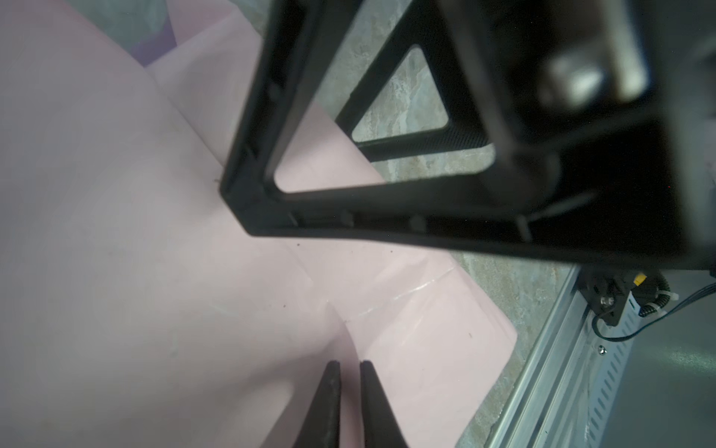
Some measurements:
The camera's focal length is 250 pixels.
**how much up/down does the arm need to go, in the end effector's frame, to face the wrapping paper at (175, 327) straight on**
1.0 inches up

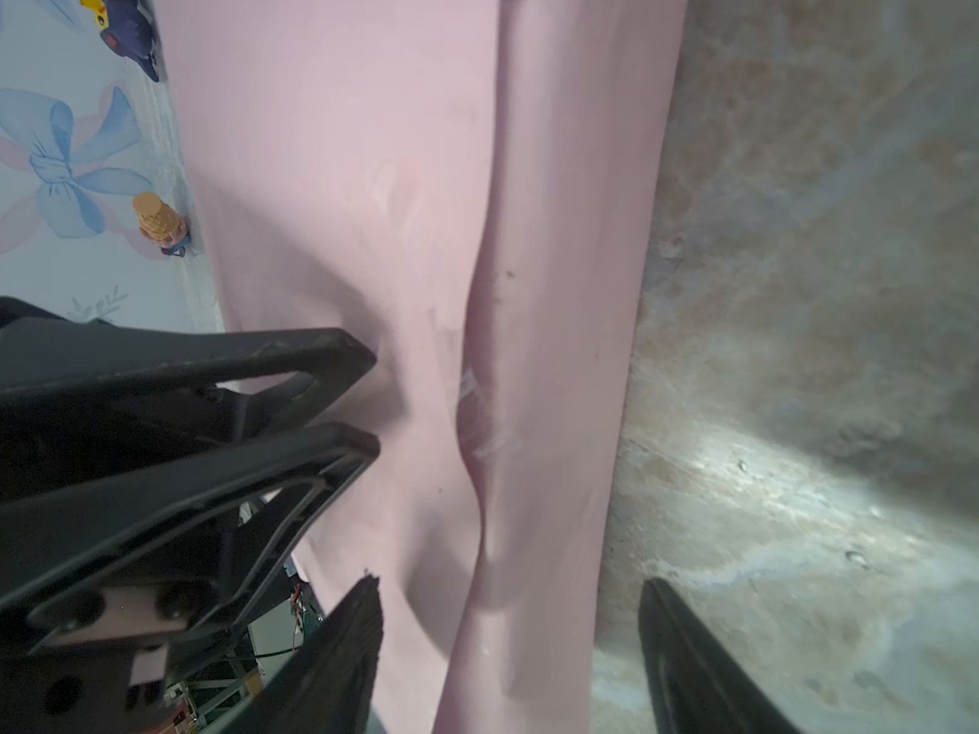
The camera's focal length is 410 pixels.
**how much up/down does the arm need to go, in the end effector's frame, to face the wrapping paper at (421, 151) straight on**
3.4 inches up

